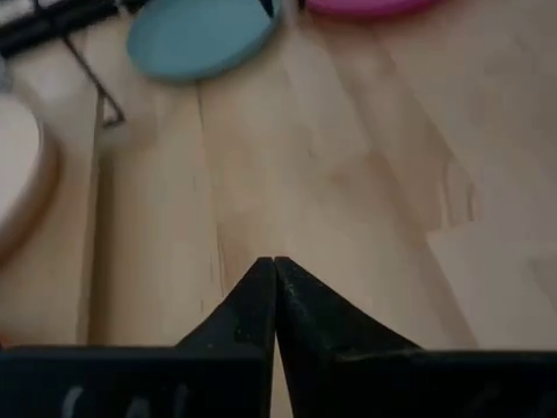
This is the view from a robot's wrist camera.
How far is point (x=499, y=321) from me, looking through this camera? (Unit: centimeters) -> around 22.6cm
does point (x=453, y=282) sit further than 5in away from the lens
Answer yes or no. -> yes
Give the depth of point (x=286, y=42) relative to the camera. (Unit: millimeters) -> around 399mm
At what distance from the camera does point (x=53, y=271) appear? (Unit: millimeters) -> around 245mm
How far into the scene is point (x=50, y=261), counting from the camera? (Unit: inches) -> around 9.8in
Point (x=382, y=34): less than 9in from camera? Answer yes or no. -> no
